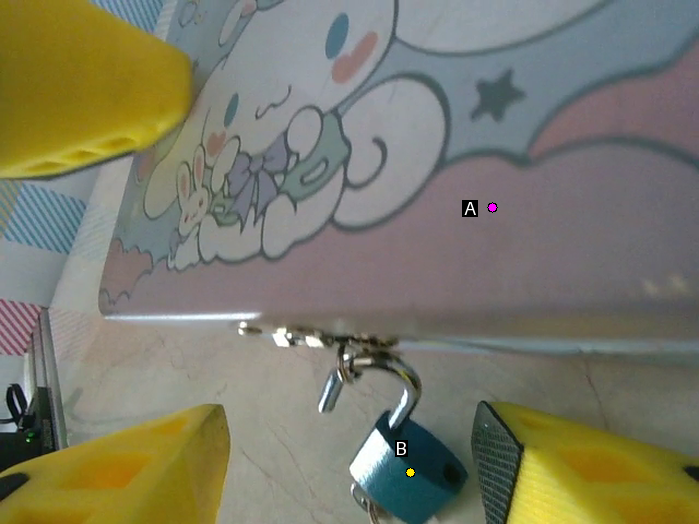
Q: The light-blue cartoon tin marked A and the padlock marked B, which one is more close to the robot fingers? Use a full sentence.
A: Of the light-blue cartoon tin marked A and the padlock marked B, the fingers are closer to the padlock.
